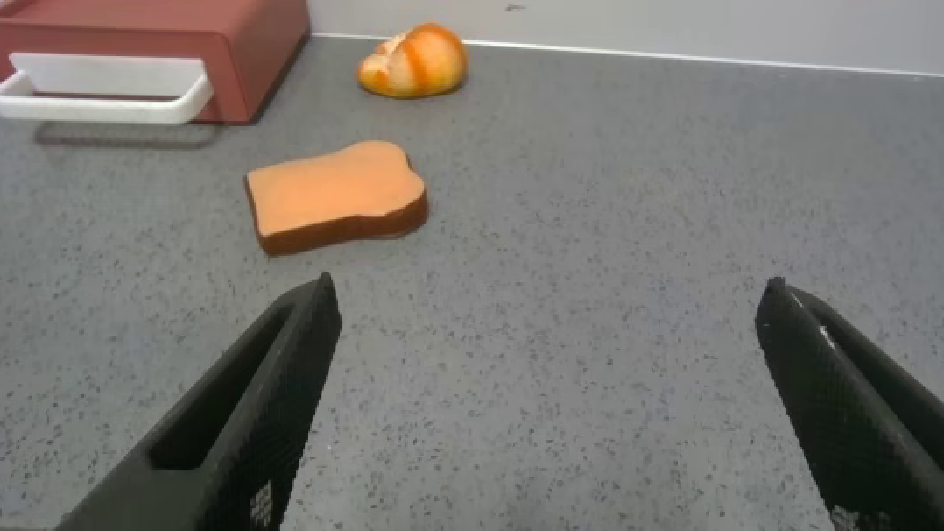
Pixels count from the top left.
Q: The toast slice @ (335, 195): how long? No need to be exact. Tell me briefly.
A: End to end, the toast slice @ (335, 195) spans about 12 cm.
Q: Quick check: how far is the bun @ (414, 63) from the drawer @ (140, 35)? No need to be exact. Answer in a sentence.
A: Measured point to point, the bun @ (414, 63) and the drawer @ (140, 35) are 22 cm apart.
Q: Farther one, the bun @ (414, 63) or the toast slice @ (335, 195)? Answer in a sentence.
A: Between the bun @ (414, 63) and the toast slice @ (335, 195), the more distant from the lens is the bun.
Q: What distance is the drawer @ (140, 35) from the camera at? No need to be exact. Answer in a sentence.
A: In camera coordinates, the drawer @ (140, 35) has a depth of 43 cm.
